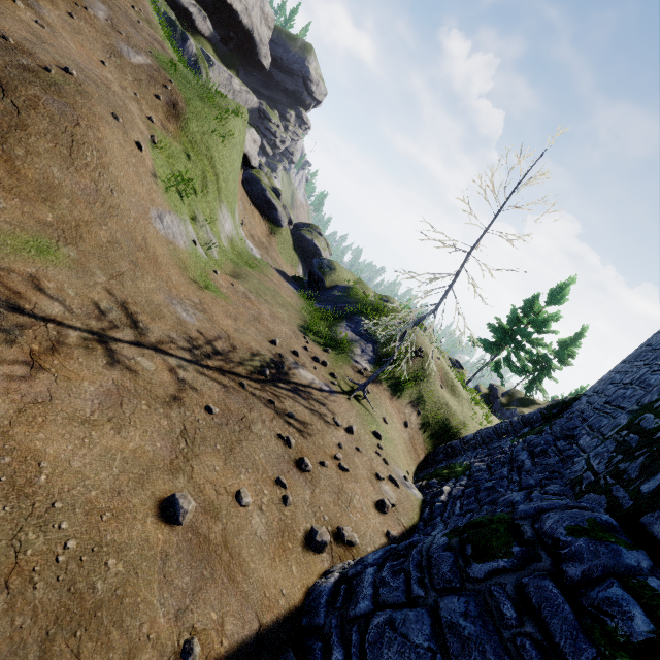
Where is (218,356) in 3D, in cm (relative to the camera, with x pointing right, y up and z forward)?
(-248, -58, 730)

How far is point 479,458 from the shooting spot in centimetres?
968

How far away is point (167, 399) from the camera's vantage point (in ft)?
16.7

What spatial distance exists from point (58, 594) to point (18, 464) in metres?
1.18

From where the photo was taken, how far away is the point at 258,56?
59750mm

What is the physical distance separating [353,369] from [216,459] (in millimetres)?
8605

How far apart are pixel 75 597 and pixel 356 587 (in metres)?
2.72

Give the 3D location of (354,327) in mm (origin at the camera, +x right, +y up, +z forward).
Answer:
(1211, 129, 16484)

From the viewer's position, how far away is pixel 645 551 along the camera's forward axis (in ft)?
10.0

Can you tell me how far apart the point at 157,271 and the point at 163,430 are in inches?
208

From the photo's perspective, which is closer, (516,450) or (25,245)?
(25,245)

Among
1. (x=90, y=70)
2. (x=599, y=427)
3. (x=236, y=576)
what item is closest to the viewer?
(x=236, y=576)

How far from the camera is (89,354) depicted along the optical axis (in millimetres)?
4770

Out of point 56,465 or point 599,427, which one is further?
point 599,427

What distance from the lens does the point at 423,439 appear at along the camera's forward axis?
13.7 metres

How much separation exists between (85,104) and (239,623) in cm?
1109

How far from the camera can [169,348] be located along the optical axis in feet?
20.7

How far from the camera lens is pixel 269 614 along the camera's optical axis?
3.43m

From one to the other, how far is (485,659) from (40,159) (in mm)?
10393

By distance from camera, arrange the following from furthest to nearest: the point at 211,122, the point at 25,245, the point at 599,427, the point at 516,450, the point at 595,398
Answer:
the point at 211,122
the point at 595,398
the point at 516,450
the point at 599,427
the point at 25,245

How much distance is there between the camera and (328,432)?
25.2 feet

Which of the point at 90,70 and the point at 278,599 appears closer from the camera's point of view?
the point at 278,599

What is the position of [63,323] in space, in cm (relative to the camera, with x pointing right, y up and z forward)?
(-394, 10, 488)
